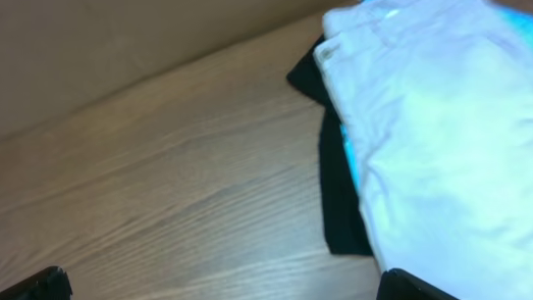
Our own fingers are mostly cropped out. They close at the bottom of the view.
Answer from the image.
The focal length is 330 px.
Prompt: Left or right: which way must the jaws travel to line up with the black garment seen at 344,233?
Response: Right.

Prompt: Along the approach vector, what's the offset from the TCP to the black garment seen at 344,233?
Response: 0.289 m.

